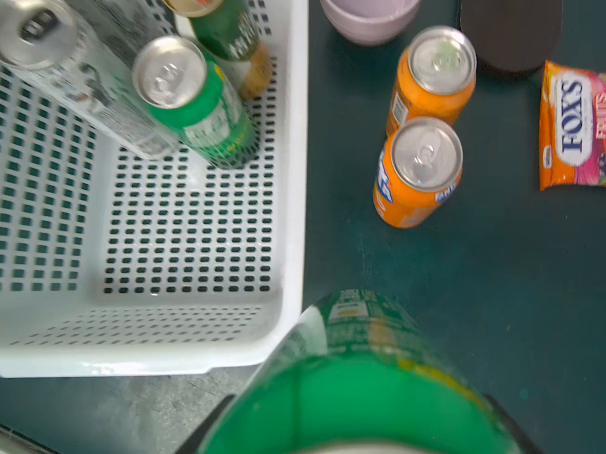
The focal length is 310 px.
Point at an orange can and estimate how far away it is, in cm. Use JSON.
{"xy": [438, 60], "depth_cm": 25.5}
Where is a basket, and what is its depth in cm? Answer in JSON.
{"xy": [102, 262], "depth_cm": 32.7}
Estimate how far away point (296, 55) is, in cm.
25.9
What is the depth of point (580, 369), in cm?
33.2
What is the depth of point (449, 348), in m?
0.331
